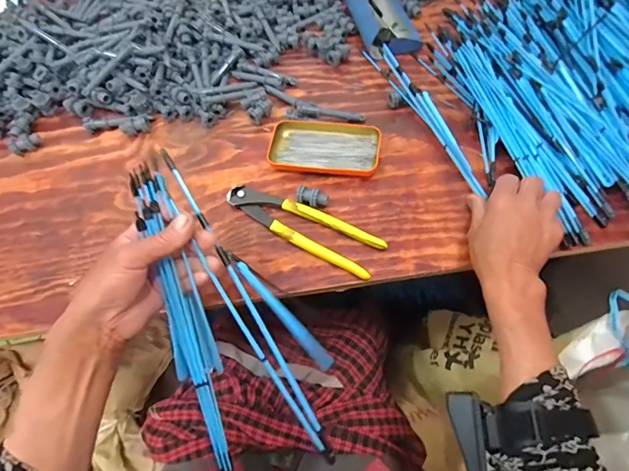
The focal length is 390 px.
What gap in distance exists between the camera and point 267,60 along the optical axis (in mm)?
634

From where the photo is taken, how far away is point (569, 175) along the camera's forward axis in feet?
1.504

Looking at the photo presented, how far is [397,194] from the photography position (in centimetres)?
49.7

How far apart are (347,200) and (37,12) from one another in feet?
2.323

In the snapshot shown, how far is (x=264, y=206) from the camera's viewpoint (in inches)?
20.01

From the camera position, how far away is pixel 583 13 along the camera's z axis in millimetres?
539

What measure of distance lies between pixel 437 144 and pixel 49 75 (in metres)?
0.614

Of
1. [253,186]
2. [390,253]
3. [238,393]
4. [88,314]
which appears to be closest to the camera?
[88,314]

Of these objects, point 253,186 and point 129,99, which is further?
point 129,99

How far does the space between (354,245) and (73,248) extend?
13.99 inches

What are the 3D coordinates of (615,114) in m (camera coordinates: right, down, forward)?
(0.369, -0.148, 0.464)

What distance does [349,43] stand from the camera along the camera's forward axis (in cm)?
64.4

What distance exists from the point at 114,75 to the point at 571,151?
0.649 meters

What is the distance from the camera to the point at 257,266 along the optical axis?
0.469 metres

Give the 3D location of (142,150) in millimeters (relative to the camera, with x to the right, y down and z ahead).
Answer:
(-249, -124, 588)

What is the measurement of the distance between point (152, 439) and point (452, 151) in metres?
0.588

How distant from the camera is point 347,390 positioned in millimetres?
581

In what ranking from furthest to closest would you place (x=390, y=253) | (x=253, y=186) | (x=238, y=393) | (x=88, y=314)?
(x=238, y=393)
(x=253, y=186)
(x=390, y=253)
(x=88, y=314)

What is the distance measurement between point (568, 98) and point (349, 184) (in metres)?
0.298

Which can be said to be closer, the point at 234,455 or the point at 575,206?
the point at 575,206

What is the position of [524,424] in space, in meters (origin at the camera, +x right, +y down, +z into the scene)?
(0.171, 0.153, 0.310)

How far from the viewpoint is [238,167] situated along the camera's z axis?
1.796ft

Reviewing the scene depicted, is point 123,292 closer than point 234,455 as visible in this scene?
Yes
